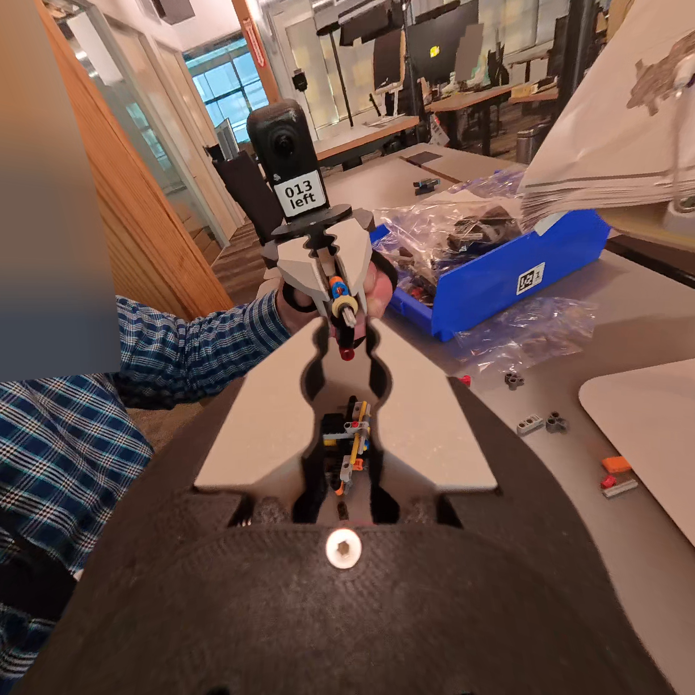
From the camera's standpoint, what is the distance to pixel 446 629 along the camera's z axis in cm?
4.1

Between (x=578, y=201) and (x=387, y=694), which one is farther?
(x=578, y=201)

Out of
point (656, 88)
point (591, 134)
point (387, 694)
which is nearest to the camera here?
point (387, 694)

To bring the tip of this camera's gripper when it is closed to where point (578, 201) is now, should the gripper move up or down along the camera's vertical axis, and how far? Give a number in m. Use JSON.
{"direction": "up", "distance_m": 0.086}

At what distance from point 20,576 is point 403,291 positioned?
40.8 cm

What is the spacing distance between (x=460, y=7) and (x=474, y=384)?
667.4 centimetres

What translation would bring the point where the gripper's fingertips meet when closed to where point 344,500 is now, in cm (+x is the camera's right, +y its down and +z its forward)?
(-0.4, 15.1, 10.8)

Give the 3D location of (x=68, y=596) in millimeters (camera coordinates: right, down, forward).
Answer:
(-180, 161, 188)

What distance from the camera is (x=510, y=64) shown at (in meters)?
4.875

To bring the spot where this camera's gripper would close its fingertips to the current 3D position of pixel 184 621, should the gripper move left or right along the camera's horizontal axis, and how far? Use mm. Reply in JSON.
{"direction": "left", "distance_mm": 24}

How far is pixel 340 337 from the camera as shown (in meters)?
0.153

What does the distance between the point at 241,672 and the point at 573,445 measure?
0.942 feet

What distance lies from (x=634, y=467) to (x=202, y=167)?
5411 mm

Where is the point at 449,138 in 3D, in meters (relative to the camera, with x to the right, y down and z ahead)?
(1.457, -2.985, 4.171)

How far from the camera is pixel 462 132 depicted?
4.124 meters

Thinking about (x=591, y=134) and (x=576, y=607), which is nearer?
(x=576, y=607)

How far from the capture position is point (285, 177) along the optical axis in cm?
24.2

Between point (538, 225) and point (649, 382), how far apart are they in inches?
6.95

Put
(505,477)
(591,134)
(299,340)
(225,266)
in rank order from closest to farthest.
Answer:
(505,477) → (299,340) → (591,134) → (225,266)

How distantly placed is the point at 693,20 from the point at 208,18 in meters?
6.851

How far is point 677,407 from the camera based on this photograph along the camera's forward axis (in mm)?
235

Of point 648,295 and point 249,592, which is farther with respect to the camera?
point 648,295

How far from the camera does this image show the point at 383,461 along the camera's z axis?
7.1cm

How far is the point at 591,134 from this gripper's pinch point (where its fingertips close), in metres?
0.235

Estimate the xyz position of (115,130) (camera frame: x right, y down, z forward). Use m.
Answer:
(-0.426, -0.398, 0.535)

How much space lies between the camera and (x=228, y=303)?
0.774 meters

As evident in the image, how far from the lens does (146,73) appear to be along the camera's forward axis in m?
3.458
